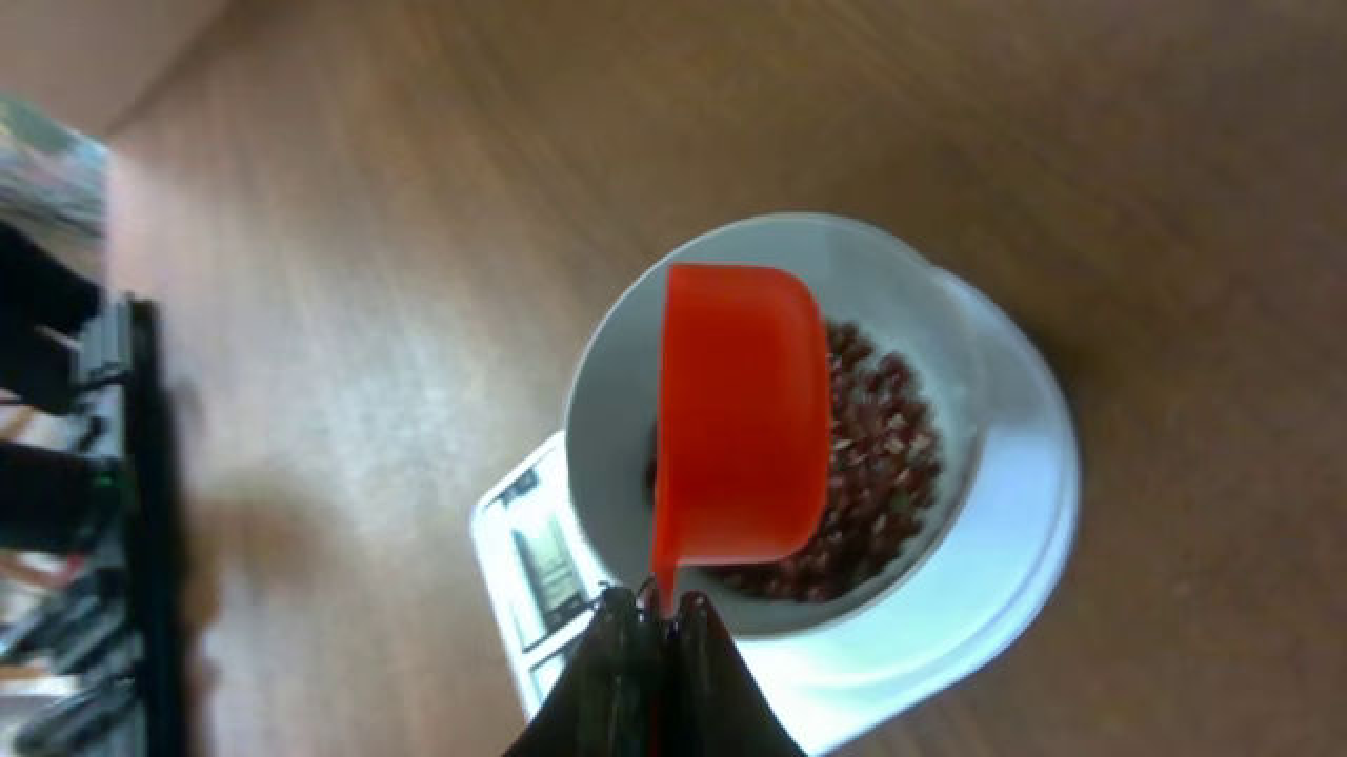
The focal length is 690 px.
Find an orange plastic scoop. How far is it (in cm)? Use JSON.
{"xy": [746, 406], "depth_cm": 11.5}
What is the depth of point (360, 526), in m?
0.363
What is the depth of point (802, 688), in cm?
21.2
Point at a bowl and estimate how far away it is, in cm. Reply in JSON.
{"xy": [868, 276], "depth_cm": 20.2}
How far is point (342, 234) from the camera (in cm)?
47.3
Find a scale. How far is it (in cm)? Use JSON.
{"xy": [933, 631], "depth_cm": 19.1}
